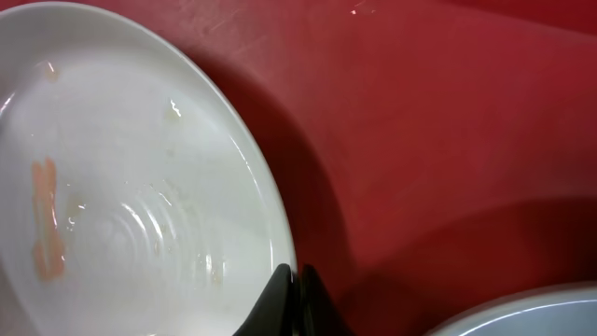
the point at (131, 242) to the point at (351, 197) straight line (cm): 9.1
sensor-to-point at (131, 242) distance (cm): 12.3
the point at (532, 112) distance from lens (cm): 8.7
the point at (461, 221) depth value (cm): 9.6
